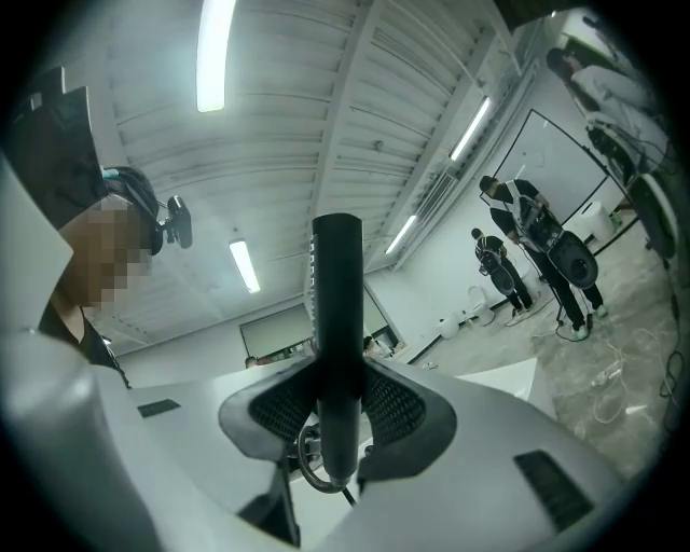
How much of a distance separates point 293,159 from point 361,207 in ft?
4.424

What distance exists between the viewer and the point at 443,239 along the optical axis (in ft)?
11.375

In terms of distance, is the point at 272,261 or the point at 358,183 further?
the point at 272,261

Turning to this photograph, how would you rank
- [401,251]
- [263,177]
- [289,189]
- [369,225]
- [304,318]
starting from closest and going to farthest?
[263,177] < [289,189] < [369,225] < [304,318] < [401,251]

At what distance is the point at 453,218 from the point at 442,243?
64.7 centimetres

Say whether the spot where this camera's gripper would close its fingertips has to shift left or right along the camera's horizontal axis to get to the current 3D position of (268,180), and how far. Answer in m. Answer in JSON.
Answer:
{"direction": "left", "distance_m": 0.751}

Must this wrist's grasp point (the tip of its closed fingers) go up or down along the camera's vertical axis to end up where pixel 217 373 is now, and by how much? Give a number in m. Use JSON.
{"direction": "down", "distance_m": 1.738}

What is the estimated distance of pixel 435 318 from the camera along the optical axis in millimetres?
4243

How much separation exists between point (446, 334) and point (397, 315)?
131.2cm

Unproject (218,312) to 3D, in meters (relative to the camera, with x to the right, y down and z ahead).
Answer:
(-2.286, 0.612, 2.505)

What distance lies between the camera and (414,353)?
355.6 centimetres

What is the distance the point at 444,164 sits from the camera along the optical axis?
232.7cm

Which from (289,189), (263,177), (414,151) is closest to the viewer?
(263,177)

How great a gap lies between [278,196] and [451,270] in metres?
3.889

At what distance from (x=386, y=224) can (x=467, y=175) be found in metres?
1.902

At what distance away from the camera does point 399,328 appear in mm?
3841

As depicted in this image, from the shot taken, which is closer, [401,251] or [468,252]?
[468,252]

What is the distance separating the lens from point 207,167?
0.984 m

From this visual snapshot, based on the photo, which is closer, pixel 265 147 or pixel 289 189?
pixel 265 147

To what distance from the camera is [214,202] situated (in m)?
1.262

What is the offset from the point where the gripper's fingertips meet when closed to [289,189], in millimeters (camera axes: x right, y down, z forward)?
(-595, -1046, 1515)

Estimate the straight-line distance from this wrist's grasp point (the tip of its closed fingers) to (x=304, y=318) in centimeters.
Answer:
372.2

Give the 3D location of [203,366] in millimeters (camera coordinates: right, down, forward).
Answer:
(-2677, 1668, 2291)

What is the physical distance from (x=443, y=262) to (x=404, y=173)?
243.8 cm

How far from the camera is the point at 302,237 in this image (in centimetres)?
237.5

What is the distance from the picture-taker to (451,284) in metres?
3.600

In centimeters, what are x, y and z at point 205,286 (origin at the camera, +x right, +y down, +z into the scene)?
(-209.9, 11.6, 202.9)
